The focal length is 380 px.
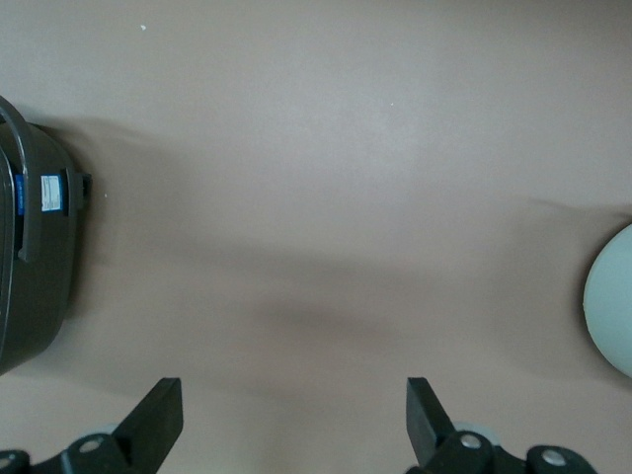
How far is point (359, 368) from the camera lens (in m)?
0.584

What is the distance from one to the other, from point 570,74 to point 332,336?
484mm

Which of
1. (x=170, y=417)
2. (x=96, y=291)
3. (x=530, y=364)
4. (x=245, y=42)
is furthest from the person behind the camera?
(x=96, y=291)

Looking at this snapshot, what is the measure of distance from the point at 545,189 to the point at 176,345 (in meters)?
0.592

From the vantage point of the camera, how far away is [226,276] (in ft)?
1.898

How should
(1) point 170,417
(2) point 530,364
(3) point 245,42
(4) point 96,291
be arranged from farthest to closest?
(4) point 96,291
(2) point 530,364
(3) point 245,42
(1) point 170,417

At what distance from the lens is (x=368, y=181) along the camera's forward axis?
1.771 ft

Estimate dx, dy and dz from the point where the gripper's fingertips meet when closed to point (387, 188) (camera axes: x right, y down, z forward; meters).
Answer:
(0.107, -0.137, 0.375)

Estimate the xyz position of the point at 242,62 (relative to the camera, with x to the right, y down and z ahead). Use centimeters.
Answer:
(-10.6, -24.8, 52.8)

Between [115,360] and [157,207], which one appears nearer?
[157,207]

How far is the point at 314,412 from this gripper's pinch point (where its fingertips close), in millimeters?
484

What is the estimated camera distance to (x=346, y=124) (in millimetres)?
530

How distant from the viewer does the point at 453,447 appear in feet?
0.341

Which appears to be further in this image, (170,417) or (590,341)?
(590,341)

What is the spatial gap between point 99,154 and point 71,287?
0.217m

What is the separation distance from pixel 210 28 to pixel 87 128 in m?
0.234

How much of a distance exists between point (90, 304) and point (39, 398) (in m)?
0.199

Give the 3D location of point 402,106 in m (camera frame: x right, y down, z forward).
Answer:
(0.114, -0.184, 0.520)

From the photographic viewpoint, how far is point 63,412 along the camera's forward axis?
639 mm

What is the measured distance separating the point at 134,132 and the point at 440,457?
0.586 meters

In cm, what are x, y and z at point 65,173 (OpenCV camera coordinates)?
(-33.9, -9.1, 50.7)

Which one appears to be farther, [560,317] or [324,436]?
[324,436]

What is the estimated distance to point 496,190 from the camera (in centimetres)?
52.8

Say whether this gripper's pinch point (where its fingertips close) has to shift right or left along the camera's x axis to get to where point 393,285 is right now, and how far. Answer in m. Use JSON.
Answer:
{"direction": "right", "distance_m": 0.119}

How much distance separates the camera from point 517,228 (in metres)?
0.534

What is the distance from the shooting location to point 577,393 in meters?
0.564

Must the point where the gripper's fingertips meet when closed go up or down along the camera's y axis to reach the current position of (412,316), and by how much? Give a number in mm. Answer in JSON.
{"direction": "down", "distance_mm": 49}
